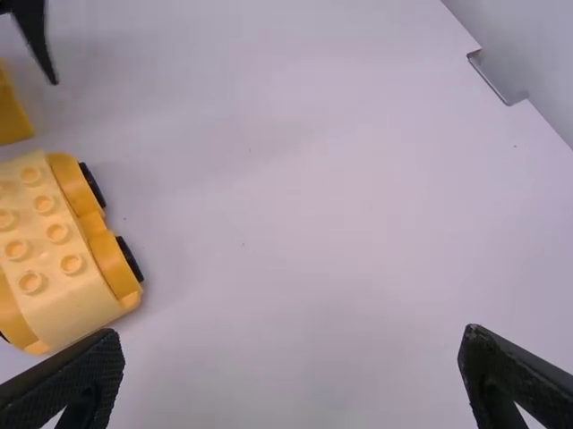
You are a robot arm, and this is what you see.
How would the gripper need to translate, in its own coordinates, for its tips to touch the small yellow block at pixel (16, 129), in centimetres? Count right and down and forward as positive.
(-15.8, -3.2, 13.2)

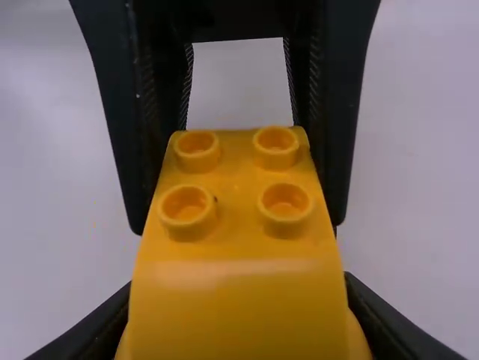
How would the gripper need to translate, in its own coordinates, for its tips to touch the yellow block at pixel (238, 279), in centimetres? Count right and down and forward as positive.
(-0.1, -3.7, -3.3)

